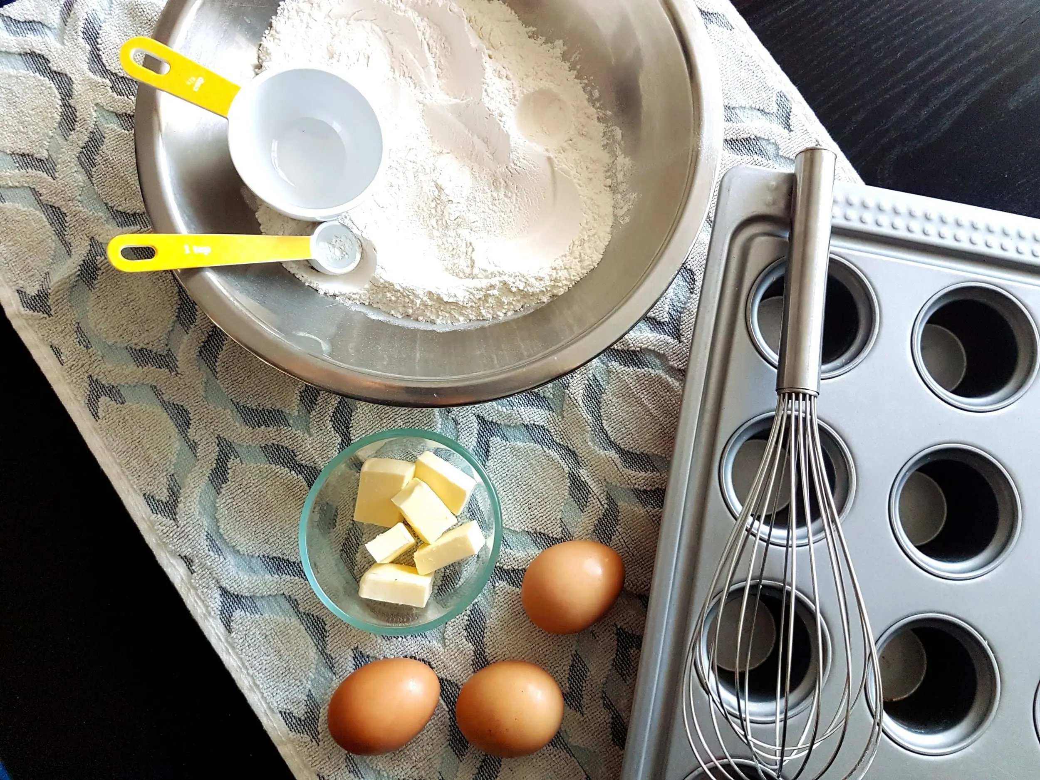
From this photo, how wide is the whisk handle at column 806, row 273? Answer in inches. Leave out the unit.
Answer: 0.6
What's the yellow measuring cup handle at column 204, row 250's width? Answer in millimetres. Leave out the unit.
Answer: 13
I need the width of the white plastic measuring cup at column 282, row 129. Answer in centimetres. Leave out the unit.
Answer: 6.3
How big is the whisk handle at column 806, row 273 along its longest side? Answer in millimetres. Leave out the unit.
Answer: 103
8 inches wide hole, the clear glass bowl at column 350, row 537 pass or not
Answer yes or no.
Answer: Yes.
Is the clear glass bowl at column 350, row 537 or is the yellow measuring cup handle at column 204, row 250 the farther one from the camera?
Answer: clear glass bowl
